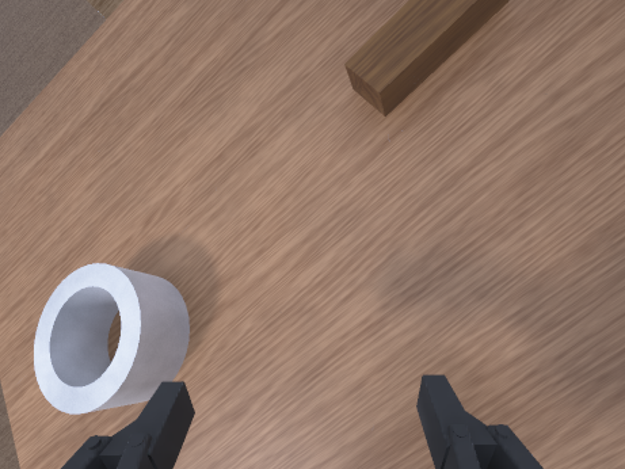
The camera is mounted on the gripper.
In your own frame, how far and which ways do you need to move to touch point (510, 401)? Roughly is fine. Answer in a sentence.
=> That's 12 cm right, 4 cm down and 3 cm forward.
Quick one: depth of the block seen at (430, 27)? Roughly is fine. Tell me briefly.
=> Maybe 22 cm.
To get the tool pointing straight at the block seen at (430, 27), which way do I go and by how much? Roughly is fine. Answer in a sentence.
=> Go 9 cm right and 15 cm up.
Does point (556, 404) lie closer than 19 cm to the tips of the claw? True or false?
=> True.
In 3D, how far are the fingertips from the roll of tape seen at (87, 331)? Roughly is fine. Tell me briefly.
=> roughly 25 cm
